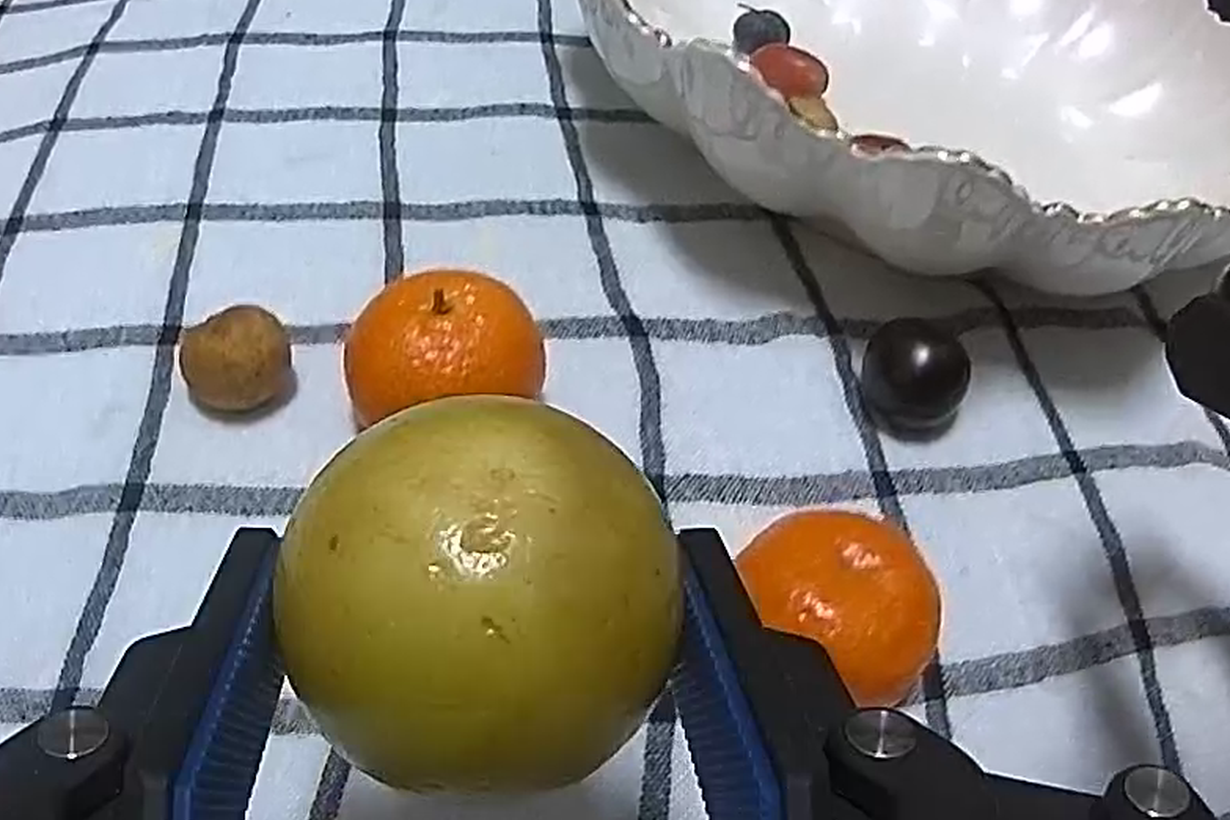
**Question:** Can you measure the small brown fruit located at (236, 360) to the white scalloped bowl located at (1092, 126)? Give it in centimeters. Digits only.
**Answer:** 32.9

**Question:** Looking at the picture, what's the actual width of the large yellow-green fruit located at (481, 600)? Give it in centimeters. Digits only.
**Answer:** 4.2

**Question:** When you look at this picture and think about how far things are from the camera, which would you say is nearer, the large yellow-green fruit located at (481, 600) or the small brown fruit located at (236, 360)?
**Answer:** large yellow-green fruit

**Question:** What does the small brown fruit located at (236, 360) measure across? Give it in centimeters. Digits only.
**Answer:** 2.7

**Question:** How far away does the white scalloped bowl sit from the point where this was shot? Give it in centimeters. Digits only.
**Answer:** 32.2

